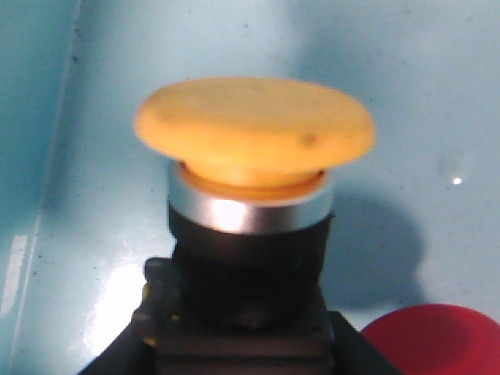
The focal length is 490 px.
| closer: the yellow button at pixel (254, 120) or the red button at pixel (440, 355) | the yellow button |
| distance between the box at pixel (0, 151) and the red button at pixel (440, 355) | 118 mm |
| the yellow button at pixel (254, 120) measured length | 37 mm |
